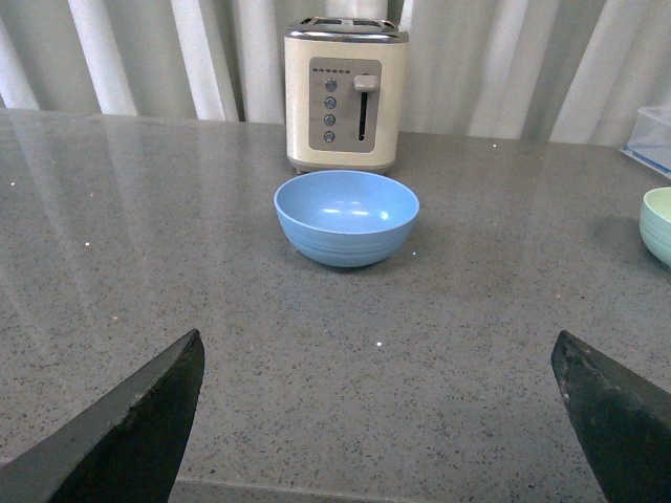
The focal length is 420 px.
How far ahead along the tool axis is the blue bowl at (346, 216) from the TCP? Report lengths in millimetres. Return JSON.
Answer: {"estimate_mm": 341}
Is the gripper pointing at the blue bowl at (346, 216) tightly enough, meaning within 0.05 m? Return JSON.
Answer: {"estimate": false}
